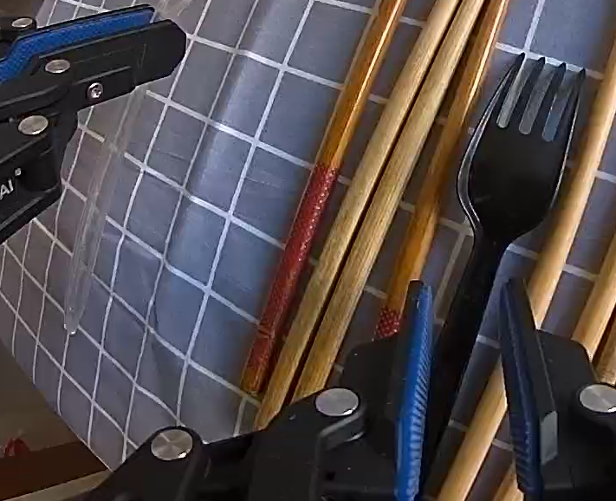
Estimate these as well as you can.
distant one of the spot at x=505, y=108, the spot at x=224, y=460: the spot at x=505, y=108
direct distance the black plastic fork at x=513, y=153–the spot at x=190, y=18: 6 inches
closer one (the spot at x=190, y=18, the spot at x=470, y=380): the spot at x=470, y=380
the spot at x=115, y=14 ↔ the spot at x=224, y=460 distance: 5 inches
farther one between the spot at x=3, y=214 and the spot at x=115, y=14: the spot at x=115, y=14
the spot at x=505, y=108 to the spot at x=470, y=380 dist: 3 inches
